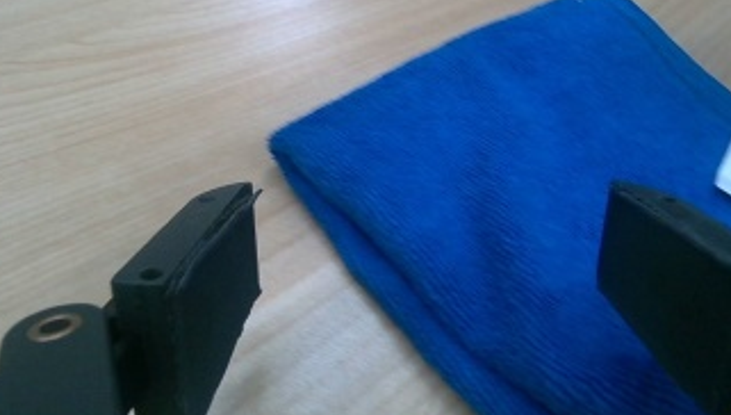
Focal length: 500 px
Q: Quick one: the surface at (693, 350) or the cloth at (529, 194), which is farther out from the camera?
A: The cloth at (529, 194) sits farther back.
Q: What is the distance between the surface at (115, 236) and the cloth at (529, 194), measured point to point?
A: Straight line: 4.7 in.
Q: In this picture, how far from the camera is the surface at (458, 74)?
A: Approximately 6.3 in.
